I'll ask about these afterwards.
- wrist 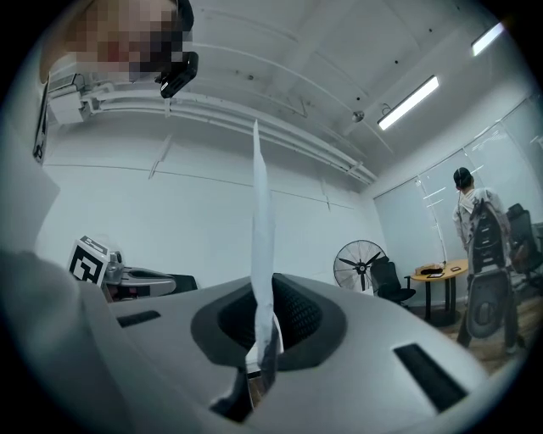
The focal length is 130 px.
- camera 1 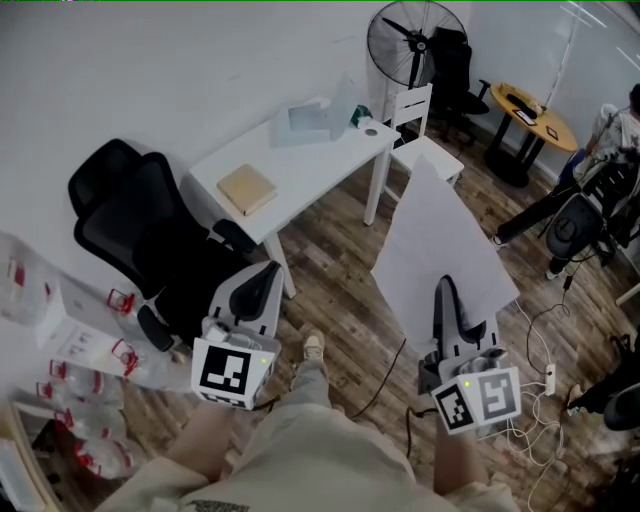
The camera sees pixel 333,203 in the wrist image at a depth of 2.19 metres.
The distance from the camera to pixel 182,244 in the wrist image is 0.99 metres.
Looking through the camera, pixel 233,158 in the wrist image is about 1.57 metres away.
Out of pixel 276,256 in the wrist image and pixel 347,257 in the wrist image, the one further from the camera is pixel 347,257 in the wrist image.
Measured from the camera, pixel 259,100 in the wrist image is 1.70 metres away.
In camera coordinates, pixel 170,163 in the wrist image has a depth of 1.17 metres.
